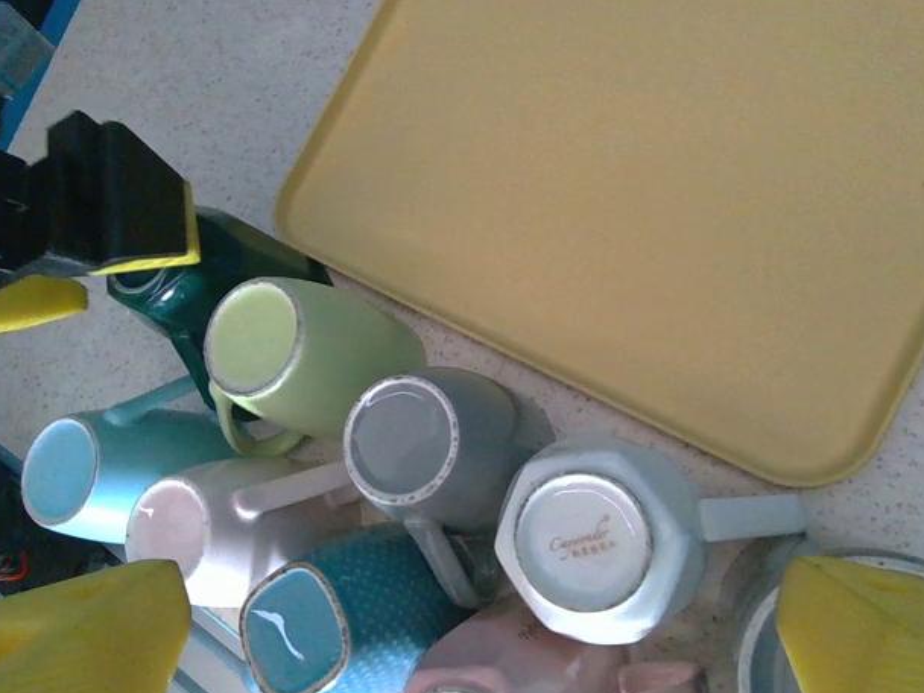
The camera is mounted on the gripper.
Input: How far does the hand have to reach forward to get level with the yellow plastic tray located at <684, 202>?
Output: About 10.0 inches along the axis.
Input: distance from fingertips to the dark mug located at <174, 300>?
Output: 10.5 inches.
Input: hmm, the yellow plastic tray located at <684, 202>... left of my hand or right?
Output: Confirmed: right.
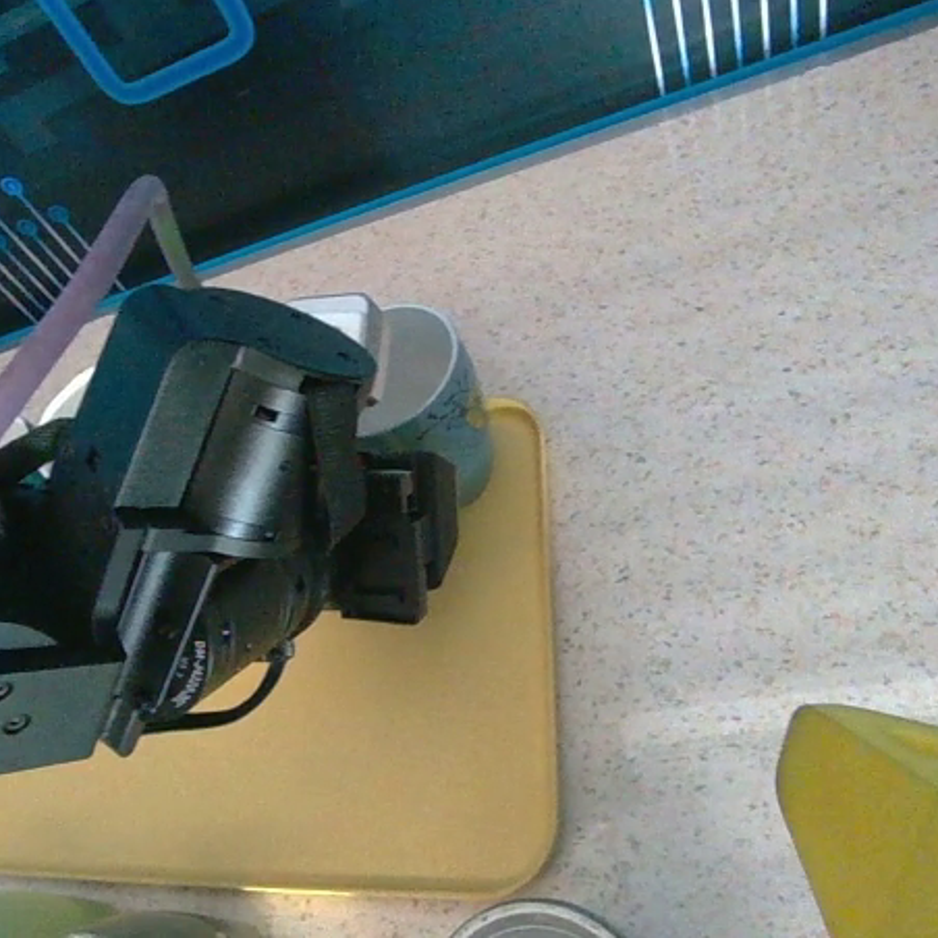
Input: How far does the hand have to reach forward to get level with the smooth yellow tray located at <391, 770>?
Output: About 8.6 inches along the axis.
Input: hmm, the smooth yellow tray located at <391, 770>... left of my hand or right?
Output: Confirmed: right.
